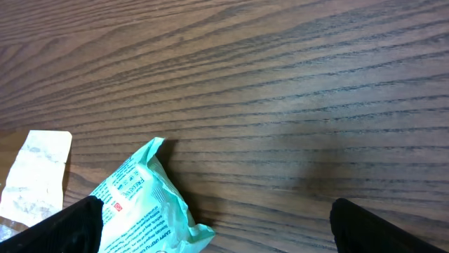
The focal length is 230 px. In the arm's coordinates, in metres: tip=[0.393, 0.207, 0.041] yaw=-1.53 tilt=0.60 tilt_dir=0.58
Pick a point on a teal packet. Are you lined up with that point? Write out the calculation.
Teal packet: pixel (149, 222)
Going straight down, the gripper lands at: (248, 188)
Error right in the image ≈ -0.053 m
Error up in the image ≈ -0.019 m
Image right, in the arm's axes = (cos(yaw), sin(yaw)) = (cos(-1.53), sin(-1.53)) = (0.041, -0.999)
Image up, in the arm's axes = (-sin(yaw), cos(yaw)) = (0.999, 0.041)
Move = error right × image right + error up × image up = -0.053 × (0.041, -0.999) + (-0.019) × (0.999, 0.041) = (-0.021, 0.052) m
New position = tip + move = (0.393, 0.207) + (-0.021, 0.052) = (0.372, 0.259) m
Length of the move = √((-0.021)² + 0.052²) = 0.056 m
Lined up (within 0.02 m)? 0.056 ≥ 0.02, so no
